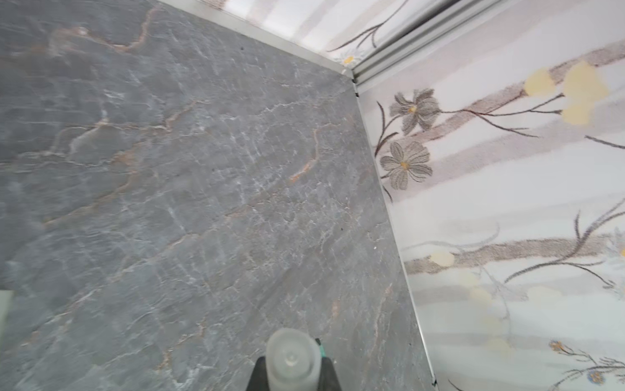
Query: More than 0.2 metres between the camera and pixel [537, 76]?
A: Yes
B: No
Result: A: Yes
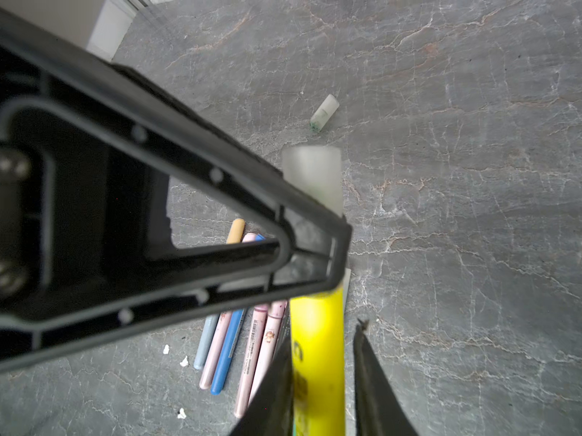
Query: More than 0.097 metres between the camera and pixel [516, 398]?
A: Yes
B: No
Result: A: Yes
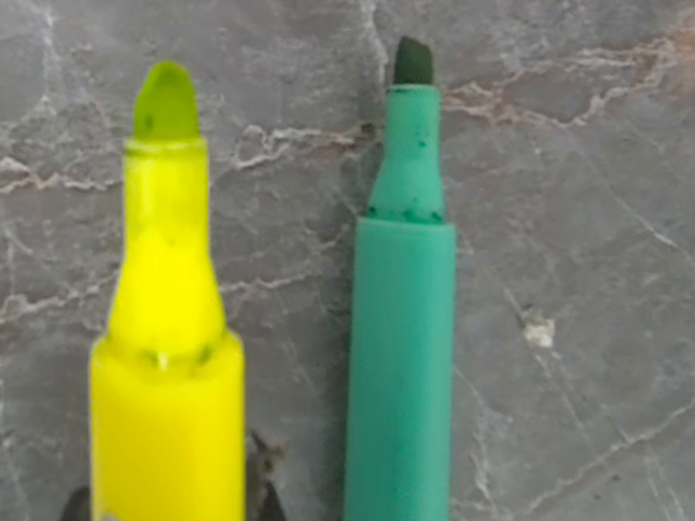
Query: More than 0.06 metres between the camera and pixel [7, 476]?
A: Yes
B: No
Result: A: Yes
